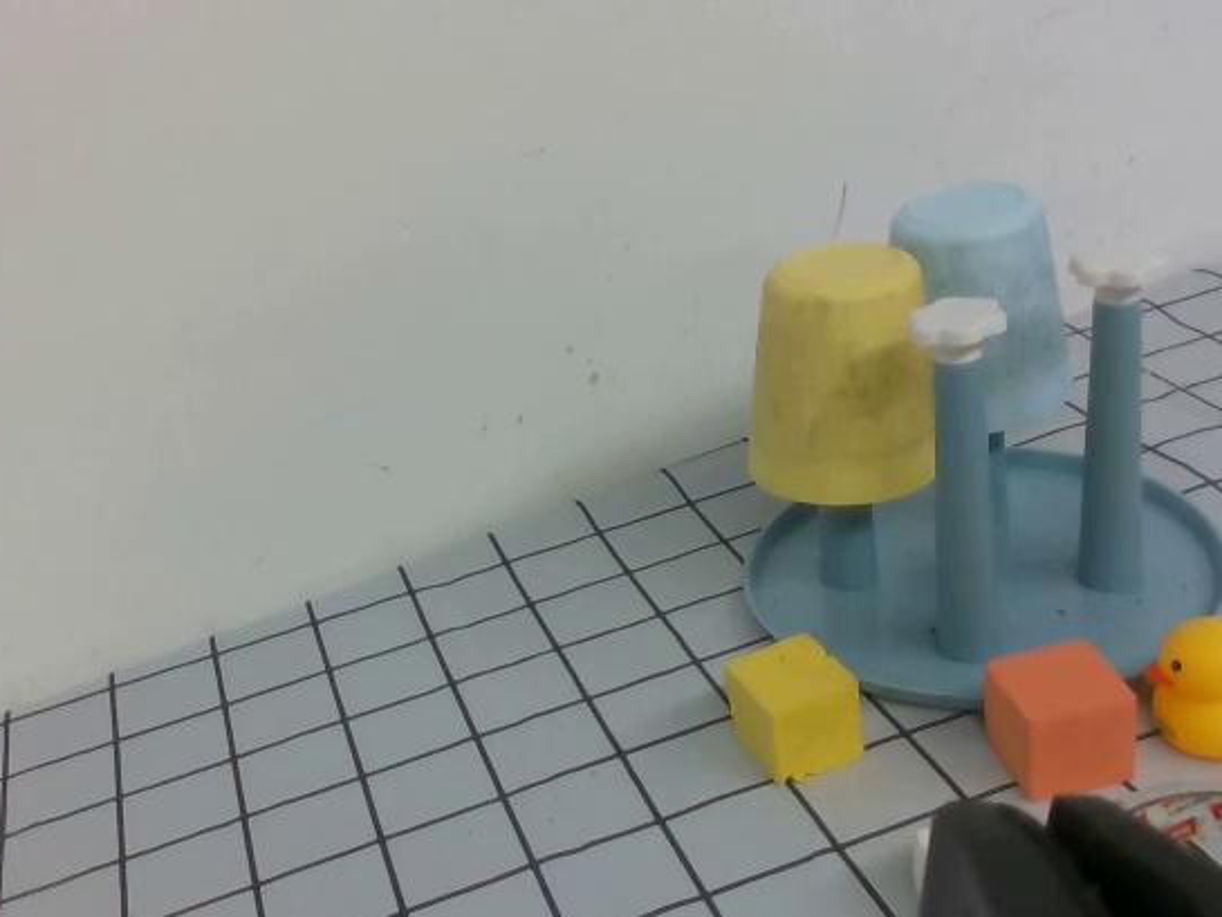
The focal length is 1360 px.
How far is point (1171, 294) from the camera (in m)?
0.770
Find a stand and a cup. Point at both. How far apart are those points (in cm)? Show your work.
Stand: pixel (1158, 545), depth ≈ 55.9 cm
Cup: pixel (987, 258), depth ≈ 51.5 cm
Gap in the image plane ≈ 13.7 cm
Depth gap = 55.9 − 51.5 = 4.4 cm
Straight-line distance = √(gap in the image plane² + depth gap²) = √(13.7² + 4.4²) = 14.4 cm
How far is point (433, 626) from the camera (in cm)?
61.8
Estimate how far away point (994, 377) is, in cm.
53.7
